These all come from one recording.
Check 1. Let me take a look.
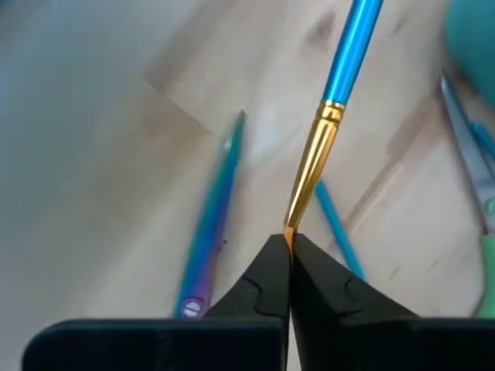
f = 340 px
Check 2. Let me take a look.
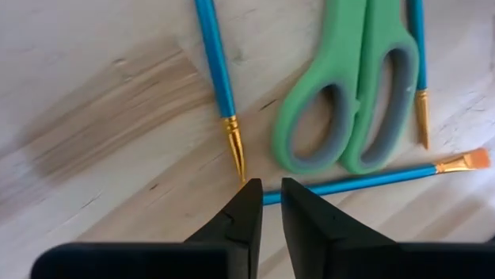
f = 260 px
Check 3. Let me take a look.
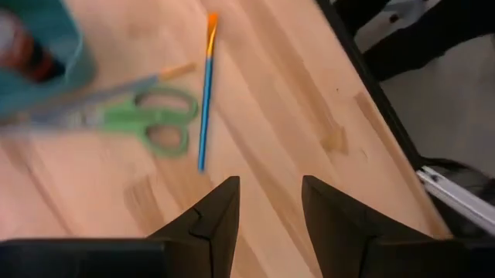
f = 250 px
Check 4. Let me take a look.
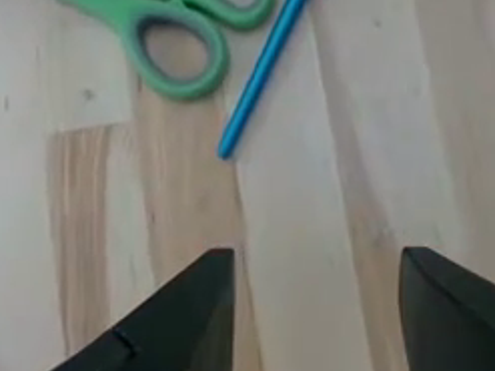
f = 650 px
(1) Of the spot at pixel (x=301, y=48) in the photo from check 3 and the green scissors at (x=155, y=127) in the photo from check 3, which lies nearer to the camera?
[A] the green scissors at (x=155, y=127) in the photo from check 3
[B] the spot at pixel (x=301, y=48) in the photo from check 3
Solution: [A] the green scissors at (x=155, y=127) in the photo from check 3
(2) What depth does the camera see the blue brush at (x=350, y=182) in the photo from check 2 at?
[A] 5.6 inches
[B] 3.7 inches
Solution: [A] 5.6 inches
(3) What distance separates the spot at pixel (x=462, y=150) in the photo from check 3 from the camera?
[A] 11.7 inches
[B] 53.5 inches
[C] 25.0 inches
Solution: [B] 53.5 inches
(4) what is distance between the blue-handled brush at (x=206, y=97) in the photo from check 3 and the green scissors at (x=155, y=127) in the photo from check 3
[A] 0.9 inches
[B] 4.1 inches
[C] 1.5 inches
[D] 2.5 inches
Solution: [D] 2.5 inches
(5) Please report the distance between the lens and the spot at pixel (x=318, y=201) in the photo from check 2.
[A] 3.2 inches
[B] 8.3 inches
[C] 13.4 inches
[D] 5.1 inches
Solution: [A] 3.2 inches
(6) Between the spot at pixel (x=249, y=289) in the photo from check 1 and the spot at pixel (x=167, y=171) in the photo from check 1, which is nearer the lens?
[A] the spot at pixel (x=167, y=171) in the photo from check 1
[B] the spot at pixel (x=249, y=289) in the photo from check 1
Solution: [B] the spot at pixel (x=249, y=289) in the photo from check 1
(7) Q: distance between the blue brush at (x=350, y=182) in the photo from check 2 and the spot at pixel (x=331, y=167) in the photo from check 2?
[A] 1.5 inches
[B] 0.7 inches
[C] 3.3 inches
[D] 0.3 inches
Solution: [B] 0.7 inches
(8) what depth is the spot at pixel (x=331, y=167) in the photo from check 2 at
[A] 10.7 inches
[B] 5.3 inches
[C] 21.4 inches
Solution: [B] 5.3 inches
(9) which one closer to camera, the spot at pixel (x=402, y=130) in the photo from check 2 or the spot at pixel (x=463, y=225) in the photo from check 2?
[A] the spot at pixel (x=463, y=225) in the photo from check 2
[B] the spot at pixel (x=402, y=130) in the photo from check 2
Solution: [B] the spot at pixel (x=402, y=130) in the photo from check 2
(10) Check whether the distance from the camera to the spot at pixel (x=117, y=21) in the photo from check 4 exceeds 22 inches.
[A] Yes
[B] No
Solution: [B] No
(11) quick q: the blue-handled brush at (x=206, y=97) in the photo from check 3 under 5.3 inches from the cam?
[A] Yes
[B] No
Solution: [B] No
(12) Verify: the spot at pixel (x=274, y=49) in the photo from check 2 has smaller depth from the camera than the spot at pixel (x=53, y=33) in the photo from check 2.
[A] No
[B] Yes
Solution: [A] No
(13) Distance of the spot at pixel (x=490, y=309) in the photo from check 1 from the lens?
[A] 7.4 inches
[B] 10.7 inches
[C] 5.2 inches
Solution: [A] 7.4 inches
